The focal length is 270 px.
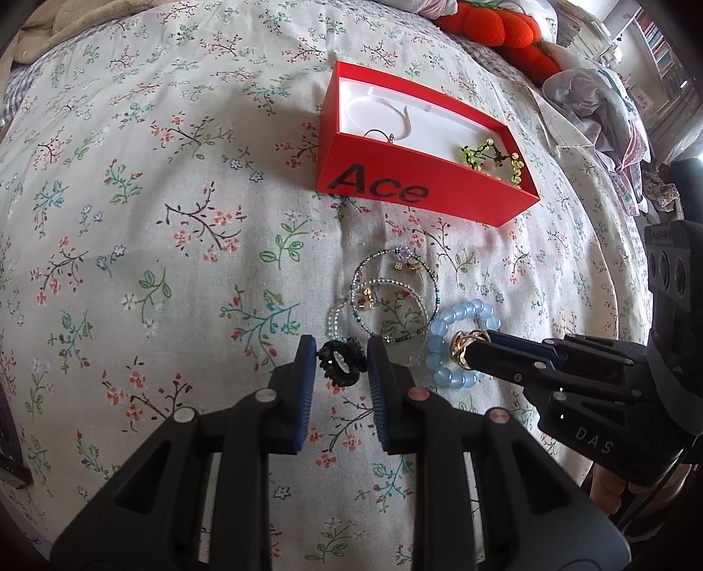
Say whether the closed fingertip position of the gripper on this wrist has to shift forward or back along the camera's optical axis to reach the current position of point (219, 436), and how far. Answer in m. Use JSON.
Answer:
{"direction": "back", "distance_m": 0.067}

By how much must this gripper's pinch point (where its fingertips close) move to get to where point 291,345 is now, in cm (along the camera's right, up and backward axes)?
(-2.6, -0.4, -1.7)

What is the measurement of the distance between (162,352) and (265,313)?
0.216 ft

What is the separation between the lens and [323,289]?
16.3 centimetres

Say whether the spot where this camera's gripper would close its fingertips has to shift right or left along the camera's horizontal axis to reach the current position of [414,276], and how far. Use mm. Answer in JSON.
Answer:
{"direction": "right", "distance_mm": 50}

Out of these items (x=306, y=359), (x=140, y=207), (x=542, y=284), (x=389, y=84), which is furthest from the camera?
(x=542, y=284)

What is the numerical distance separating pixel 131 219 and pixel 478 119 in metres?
0.294

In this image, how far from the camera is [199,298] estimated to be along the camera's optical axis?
0.455 feet

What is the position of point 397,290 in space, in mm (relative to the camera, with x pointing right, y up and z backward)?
(38, -9, -174)

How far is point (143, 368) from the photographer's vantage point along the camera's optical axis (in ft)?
0.379

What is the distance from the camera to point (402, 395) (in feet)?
0.260

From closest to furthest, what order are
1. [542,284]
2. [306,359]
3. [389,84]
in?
[306,359] → [389,84] → [542,284]

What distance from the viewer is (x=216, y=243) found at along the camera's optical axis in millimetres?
150

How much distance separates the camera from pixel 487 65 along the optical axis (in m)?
0.428

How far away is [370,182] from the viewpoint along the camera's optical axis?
0.562ft

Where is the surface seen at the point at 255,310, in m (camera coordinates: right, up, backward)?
(-0.047, -0.019, -0.146)

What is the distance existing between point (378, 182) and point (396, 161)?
0.024 meters

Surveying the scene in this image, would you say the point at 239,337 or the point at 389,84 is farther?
the point at 389,84

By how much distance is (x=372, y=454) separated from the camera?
0.438 ft

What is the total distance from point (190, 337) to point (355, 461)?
0.382 feet

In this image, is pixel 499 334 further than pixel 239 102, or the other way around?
pixel 239 102

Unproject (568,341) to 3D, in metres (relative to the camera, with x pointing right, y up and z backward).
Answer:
(0.152, -0.043, -0.128)

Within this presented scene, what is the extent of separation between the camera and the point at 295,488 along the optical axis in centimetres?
11.2

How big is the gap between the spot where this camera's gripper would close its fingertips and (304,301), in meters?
0.039

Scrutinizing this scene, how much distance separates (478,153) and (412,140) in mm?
62

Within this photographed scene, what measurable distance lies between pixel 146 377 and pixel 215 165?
0.142 m
